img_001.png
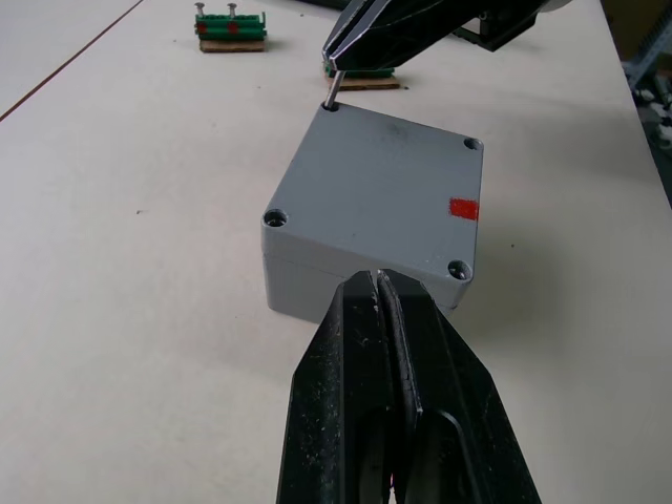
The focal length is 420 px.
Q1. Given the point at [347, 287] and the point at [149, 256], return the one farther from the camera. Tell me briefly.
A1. I'd go with the point at [149, 256].

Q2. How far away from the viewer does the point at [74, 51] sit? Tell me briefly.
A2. That's 266 mm.

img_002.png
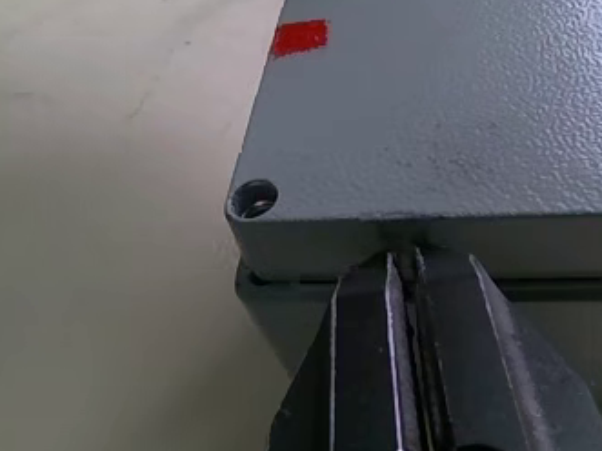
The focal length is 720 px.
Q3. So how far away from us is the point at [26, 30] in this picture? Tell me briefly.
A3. Its depth is about 277 mm.

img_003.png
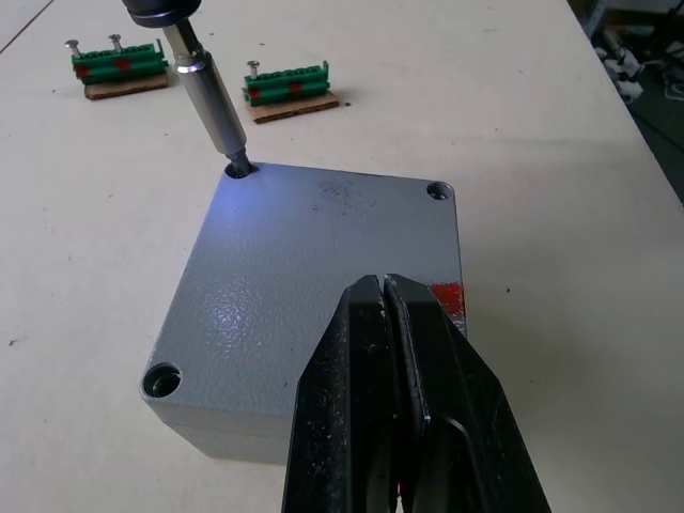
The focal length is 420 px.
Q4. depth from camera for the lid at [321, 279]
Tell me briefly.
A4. 106 mm.

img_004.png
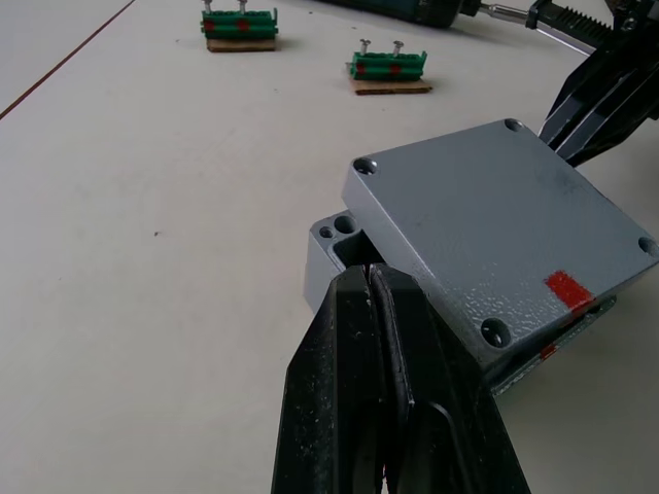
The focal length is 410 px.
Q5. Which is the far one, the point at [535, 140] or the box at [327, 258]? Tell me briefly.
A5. The point at [535, 140], it's more distant.

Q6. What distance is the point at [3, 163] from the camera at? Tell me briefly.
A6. The camera is 174 mm from the point at [3, 163].

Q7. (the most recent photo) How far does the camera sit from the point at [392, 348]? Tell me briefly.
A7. About 66 mm from the camera.

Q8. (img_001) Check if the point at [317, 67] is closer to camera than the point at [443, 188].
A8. no

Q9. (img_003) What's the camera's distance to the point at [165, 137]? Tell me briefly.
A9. Maybe 215 mm.

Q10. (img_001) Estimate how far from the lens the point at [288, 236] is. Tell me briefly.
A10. That's 132 mm.

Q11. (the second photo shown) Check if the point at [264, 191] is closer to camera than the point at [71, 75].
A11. yes

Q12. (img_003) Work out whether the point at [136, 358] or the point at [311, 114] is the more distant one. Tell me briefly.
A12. Farther: the point at [311, 114]

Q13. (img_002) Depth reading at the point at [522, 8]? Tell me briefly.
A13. Its depth is about 119 mm.

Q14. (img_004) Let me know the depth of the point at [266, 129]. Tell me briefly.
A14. 212 mm or so.

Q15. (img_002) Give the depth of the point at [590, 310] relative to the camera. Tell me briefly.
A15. Approximately 106 mm.

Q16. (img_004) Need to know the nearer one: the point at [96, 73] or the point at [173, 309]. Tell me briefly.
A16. The point at [173, 309], by the look of it.

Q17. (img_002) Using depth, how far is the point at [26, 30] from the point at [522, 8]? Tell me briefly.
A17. Around 215 mm.

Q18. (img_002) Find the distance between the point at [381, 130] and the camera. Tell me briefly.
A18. 109 mm from the camera.

